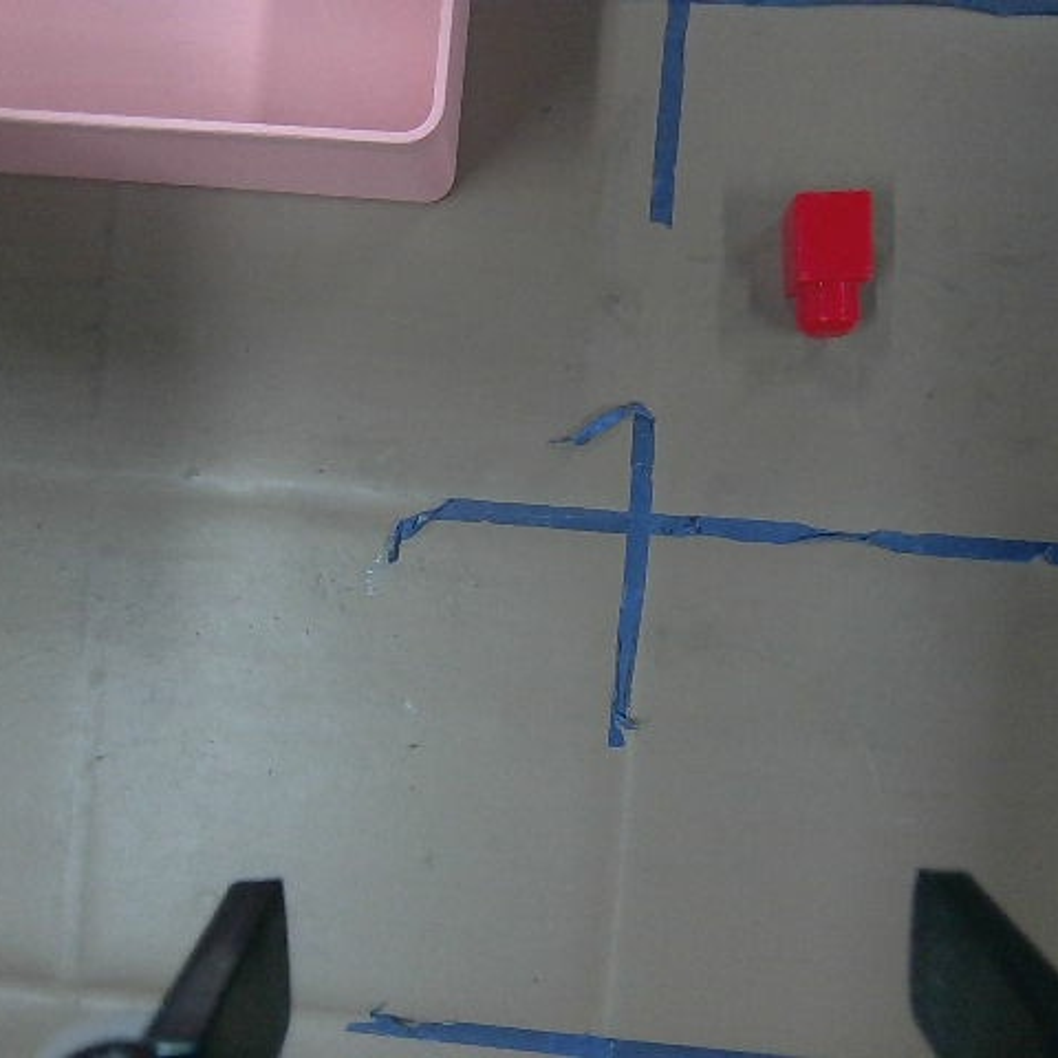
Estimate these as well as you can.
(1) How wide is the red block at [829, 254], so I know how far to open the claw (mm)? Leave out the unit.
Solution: 35
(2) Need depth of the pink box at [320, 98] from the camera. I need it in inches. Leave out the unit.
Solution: 18.3
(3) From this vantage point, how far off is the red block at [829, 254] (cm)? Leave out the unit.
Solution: 42.6
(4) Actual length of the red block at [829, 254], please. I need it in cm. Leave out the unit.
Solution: 5.9
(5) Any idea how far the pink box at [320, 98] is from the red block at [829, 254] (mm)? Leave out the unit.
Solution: 237
